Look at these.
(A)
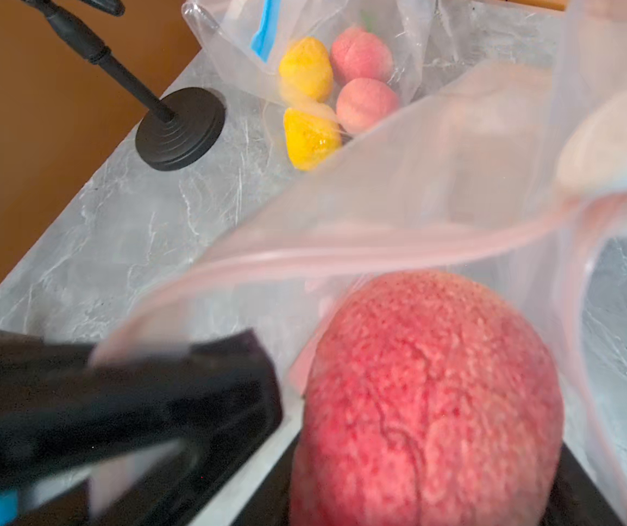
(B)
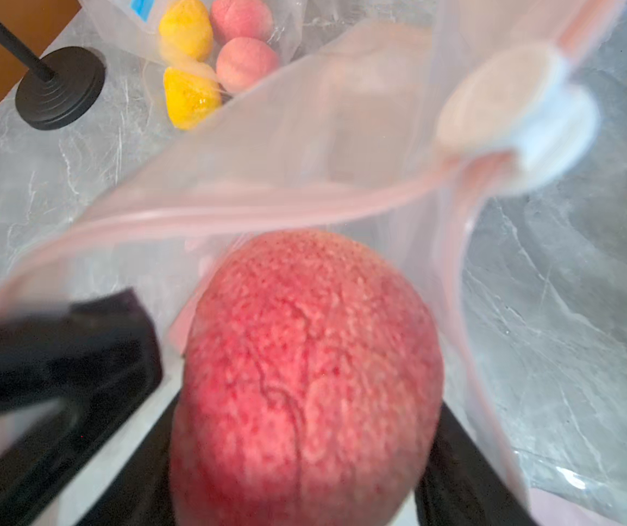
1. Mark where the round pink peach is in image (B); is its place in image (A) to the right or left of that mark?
right
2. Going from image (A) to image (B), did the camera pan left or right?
right
